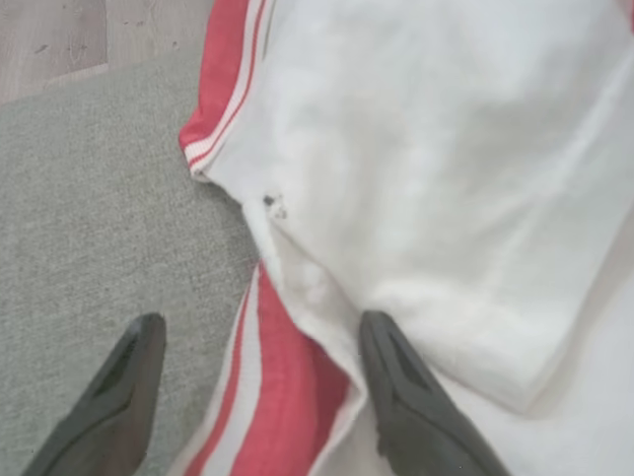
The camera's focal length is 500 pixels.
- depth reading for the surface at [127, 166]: 168 millimetres
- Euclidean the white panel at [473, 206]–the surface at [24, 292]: 119 millimetres
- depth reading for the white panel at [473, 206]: 103 millimetres
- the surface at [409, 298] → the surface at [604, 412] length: 40 millimetres
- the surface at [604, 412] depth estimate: 91 millimetres
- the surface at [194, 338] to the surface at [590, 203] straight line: 89 millimetres
